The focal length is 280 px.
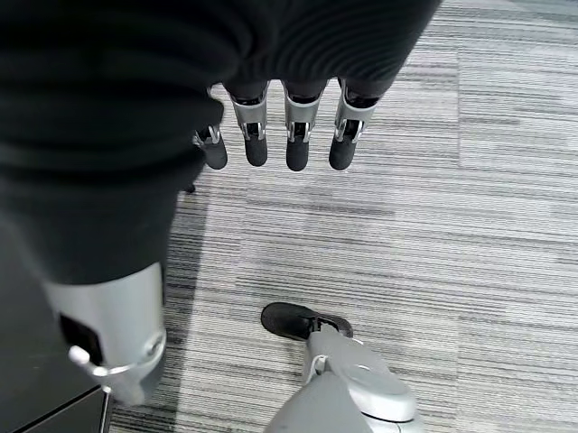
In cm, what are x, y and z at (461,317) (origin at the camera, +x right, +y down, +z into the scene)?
(35.0, 16.2, 53.8)

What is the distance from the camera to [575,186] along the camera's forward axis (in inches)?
21.88

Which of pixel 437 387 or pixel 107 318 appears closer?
pixel 107 318

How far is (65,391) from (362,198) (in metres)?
0.549

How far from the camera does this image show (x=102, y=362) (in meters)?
0.073

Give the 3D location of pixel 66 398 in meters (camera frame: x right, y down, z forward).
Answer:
(-0.210, 0.168, 0.286)

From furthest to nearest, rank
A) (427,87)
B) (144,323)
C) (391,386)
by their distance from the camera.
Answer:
(427,87)
(391,386)
(144,323)

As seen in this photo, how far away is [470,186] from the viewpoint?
576 millimetres

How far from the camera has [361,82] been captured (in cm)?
9.9

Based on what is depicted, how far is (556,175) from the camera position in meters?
0.563

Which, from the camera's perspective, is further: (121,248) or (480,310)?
(480,310)

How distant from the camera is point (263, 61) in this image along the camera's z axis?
0.263ft

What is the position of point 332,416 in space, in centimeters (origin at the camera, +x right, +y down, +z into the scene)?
(3.5, 11.4, 17.5)

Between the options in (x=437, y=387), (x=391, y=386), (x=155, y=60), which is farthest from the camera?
(x=437, y=387)

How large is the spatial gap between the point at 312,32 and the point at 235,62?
0.021m

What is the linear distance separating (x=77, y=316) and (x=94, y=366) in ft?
0.067

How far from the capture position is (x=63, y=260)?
2.11 inches

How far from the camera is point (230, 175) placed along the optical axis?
633 mm

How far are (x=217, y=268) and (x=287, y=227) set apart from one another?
172mm

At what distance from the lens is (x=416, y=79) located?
2.053 ft

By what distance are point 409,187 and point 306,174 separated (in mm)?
213

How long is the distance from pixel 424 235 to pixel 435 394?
0.963ft

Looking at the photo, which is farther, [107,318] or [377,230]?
[377,230]
